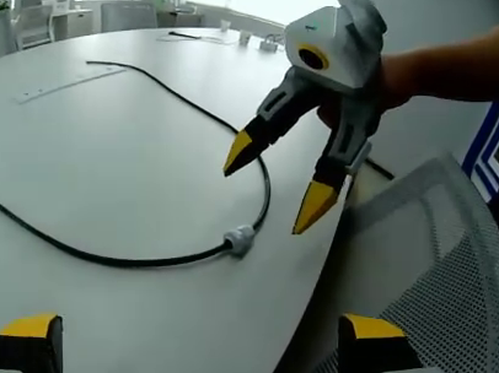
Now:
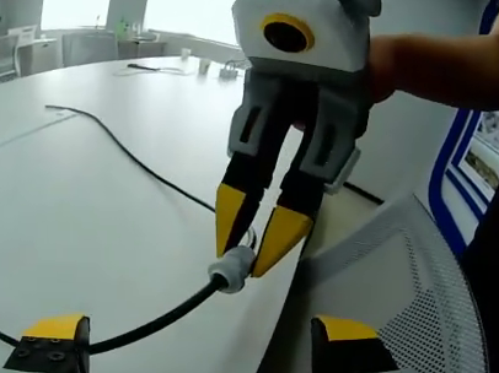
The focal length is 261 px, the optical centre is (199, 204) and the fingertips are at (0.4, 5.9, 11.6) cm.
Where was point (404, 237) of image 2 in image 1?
[442, 190]
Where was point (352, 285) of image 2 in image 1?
[391, 235]
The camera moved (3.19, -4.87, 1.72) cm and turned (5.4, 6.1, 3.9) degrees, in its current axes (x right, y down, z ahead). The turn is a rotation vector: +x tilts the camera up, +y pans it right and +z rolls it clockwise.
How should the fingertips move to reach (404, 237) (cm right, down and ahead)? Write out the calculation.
Match in image 1: (442, 190)
Lens distortion: too large to triangulate
Depth by eye ≈ 21.6 cm
Right of the camera ≈ 22.1 cm
Down from the camera ≈ 3.6 cm
Offset = (right, down, depth) - fingertips = (22.1, 3.6, 21.6) - (0.4, 5.9, 11.6) = (21.7, -2.3, 10.0) cm
Is that point where the fingertips would close? no
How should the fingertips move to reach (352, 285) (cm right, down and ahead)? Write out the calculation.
Match in image 1: (391, 235)
Lens distortion: too large to triangulate
Depth by eye ≈ 25.8 cm
Right of the camera ≈ 17.9 cm
Down from the camera ≈ 9.5 cm
Offset = (right, down, depth) - fingertips = (17.9, 9.5, 25.8) - (0.4, 5.9, 11.6) = (17.5, 3.6, 14.2) cm
Is that point where the fingertips would close? no
